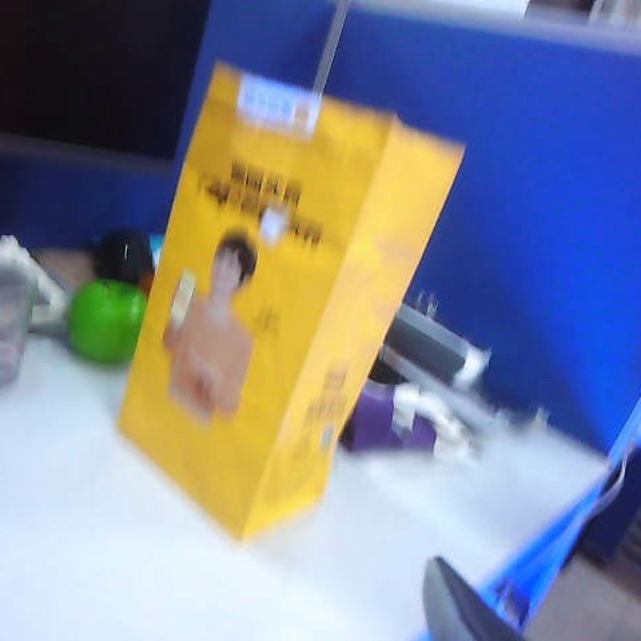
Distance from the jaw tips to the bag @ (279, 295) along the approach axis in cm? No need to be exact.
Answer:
Approximately 27 centimeters.
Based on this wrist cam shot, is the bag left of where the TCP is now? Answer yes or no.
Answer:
No.
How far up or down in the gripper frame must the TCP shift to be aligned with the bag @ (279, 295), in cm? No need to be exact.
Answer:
Down 9 centimeters.
